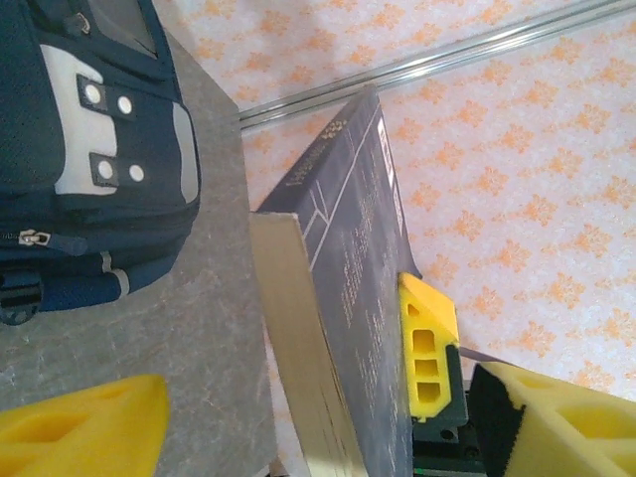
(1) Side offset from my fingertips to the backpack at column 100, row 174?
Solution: For the backpack at column 100, row 174: 0.167 m to the left.
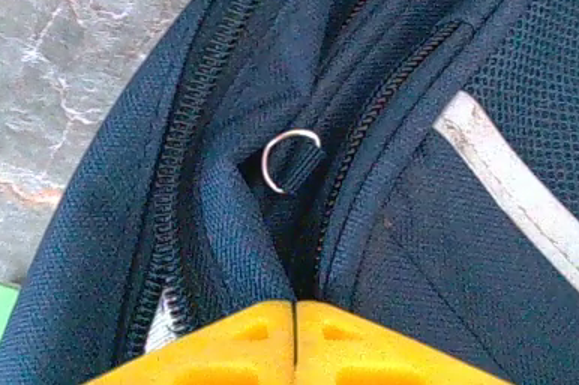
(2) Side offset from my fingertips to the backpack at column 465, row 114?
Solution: For the backpack at column 465, row 114: 0.035 m to the right.
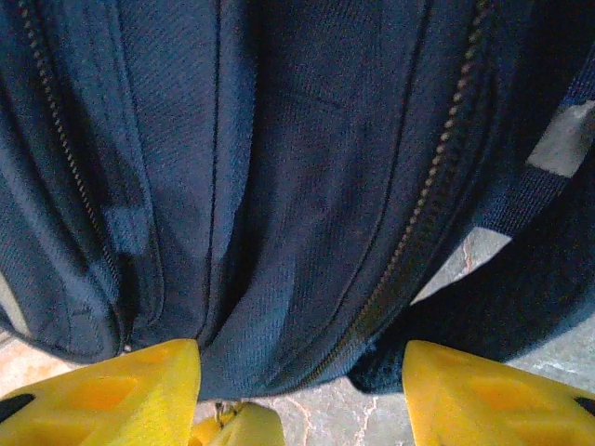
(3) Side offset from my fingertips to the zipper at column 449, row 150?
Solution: For the zipper at column 449, row 150: 0.027 m to the right.
